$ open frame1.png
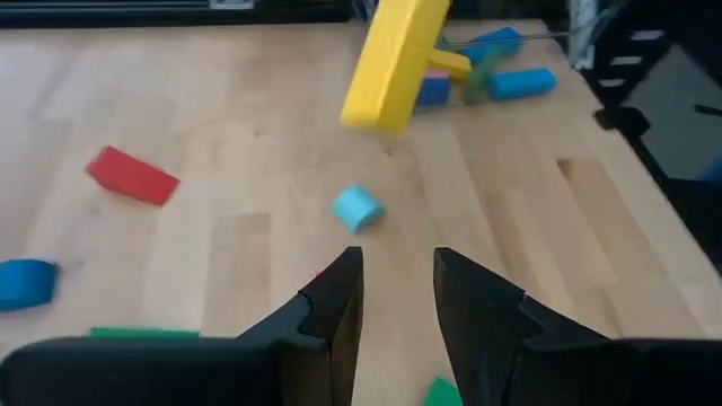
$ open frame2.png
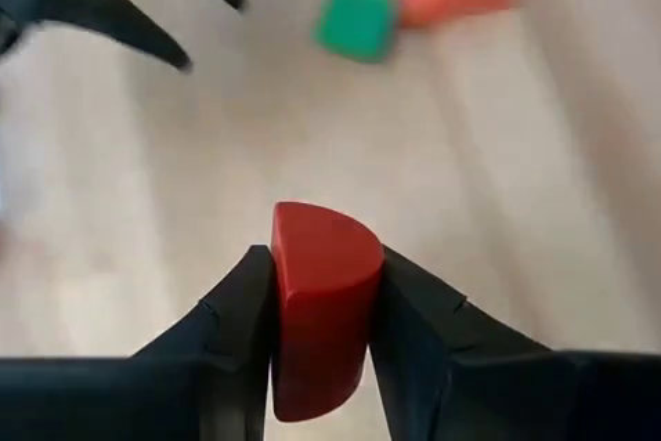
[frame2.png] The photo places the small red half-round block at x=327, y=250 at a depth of 89 mm.
